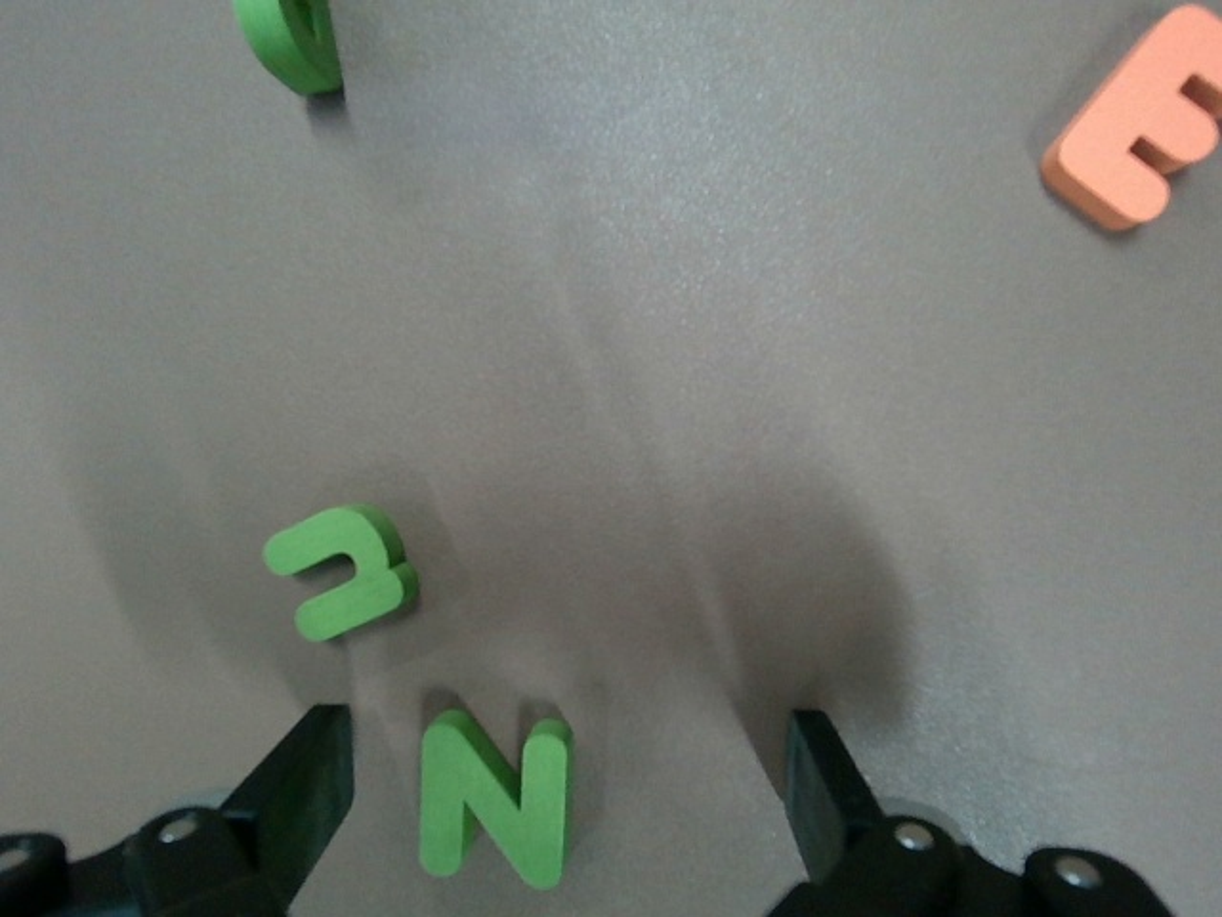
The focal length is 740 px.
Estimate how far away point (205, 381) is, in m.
0.15
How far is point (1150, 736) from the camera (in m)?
0.14
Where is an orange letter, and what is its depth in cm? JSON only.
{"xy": [1148, 123], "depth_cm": 12.2}
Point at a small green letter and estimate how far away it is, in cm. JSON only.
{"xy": [468, 784], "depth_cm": 14.9}
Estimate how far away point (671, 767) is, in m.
0.15
